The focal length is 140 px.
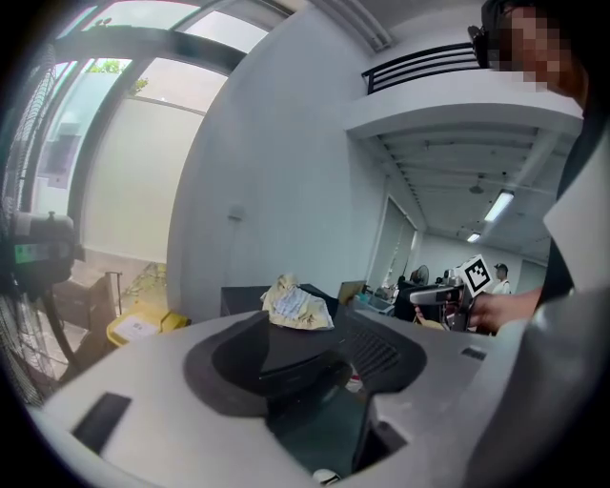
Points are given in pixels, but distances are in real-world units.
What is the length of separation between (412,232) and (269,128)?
17.429 feet

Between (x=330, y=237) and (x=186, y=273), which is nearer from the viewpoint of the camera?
(x=186, y=273)

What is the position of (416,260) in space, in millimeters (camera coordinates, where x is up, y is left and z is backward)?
(-664, -4231, -4705)

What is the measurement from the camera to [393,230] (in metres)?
3.033

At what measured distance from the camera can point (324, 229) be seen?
1.354 m

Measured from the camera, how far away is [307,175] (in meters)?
1.115

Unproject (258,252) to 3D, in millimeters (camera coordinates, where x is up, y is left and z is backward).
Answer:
(-63, 335, -1000)

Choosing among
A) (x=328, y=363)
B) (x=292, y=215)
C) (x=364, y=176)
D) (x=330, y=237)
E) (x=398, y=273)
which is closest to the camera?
(x=328, y=363)

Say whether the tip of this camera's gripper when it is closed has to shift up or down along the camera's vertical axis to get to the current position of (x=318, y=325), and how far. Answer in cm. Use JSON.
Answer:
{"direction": "down", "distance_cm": 26.6}

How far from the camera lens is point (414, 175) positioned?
2074 mm

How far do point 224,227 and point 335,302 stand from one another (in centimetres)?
82.1

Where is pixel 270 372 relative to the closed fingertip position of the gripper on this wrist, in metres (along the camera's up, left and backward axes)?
(-0.281, 0.099, -0.183)

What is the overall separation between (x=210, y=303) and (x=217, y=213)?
1.992ft

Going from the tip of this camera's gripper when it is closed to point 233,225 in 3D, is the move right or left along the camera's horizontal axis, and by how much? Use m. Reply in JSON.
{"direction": "left", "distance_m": 0.467}

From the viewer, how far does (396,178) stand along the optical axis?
2108 mm

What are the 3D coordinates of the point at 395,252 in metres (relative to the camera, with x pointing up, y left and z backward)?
(-0.234, -2.400, -3.494)

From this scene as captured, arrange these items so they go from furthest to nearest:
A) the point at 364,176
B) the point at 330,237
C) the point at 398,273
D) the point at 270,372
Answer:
the point at 398,273
the point at 364,176
the point at 330,237
the point at 270,372

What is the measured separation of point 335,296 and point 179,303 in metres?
1.577

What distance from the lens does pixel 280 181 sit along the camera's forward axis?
99.1 centimetres

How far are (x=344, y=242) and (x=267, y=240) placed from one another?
0.924 metres

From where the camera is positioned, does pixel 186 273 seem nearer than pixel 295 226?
Yes

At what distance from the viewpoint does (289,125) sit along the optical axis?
3.002 feet

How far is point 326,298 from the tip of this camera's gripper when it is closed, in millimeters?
774

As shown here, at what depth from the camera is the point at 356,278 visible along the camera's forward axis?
1.998 meters

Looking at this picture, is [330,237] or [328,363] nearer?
[328,363]

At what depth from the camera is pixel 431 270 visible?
13.890 feet

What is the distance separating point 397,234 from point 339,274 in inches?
104.16
